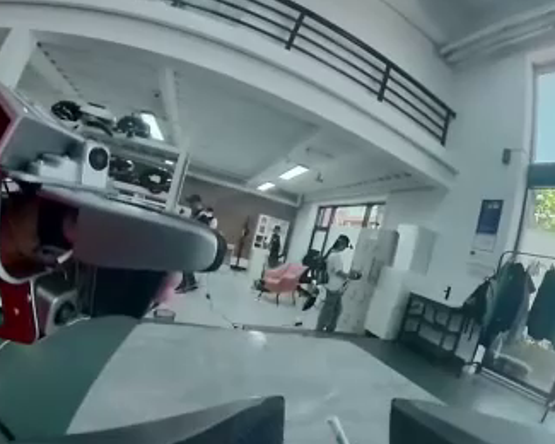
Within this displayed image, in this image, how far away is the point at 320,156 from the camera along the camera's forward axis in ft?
14.681

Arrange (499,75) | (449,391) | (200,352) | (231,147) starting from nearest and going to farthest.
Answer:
1. (200,352)
2. (449,391)
3. (499,75)
4. (231,147)

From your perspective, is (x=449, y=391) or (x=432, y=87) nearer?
(x=449, y=391)

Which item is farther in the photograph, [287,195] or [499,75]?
[287,195]

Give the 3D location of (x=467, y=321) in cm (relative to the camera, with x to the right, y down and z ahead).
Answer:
(210.8, 108.9, 222.8)

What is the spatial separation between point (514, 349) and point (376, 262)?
2267 mm

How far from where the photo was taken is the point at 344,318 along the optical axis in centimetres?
363.0

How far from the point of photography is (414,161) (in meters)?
3.022

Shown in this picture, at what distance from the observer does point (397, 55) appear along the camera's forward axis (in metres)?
3.188

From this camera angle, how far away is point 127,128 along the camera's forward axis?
7.491 ft

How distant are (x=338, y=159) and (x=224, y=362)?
4.294m

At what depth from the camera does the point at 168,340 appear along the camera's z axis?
0.526 m

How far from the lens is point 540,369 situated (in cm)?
152.8

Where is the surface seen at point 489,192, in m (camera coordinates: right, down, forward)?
(2.619, -0.493, 2.586)

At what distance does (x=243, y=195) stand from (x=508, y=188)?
18.929ft

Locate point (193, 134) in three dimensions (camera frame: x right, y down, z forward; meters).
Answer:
(-1.582, -1.644, 4.913)

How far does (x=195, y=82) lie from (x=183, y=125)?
1528mm

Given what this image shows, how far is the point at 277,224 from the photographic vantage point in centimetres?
661.3

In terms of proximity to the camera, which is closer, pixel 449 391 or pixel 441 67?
pixel 449 391

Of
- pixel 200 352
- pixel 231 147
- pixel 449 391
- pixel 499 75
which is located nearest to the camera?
pixel 200 352

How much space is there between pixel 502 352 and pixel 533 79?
3886 millimetres

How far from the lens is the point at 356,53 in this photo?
2978 millimetres

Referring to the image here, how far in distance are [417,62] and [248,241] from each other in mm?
5230
